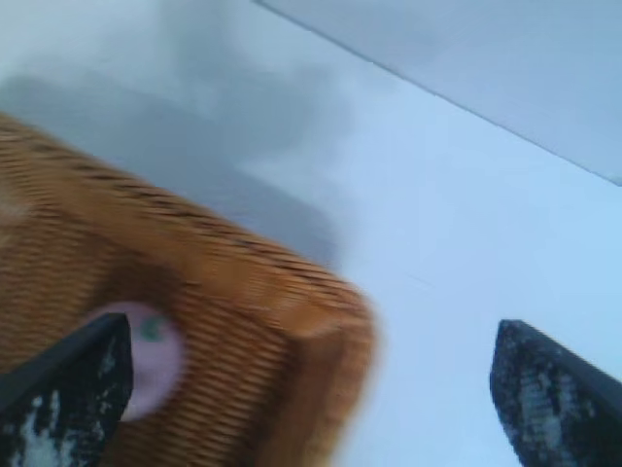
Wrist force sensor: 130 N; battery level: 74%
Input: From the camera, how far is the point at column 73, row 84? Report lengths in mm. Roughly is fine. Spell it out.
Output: Three hundred fifty-one millimetres
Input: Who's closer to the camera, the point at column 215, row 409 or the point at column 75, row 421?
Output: The point at column 75, row 421
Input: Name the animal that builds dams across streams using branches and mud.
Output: The beaver
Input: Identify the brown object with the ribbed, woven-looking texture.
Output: It looks like a woven basket or tray.
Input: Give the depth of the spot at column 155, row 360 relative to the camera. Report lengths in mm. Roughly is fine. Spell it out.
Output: Three hundred six millimetres
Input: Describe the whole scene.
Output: A brown woven basket sits on a pale, bluish-white surface, with a pinkish round item with a green spot inside it. Dark gripper fingers show at the lower corners, and the image is blurry.
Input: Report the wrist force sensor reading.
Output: 130 N
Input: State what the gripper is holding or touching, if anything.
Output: The gripper does not appear to be holding anything.
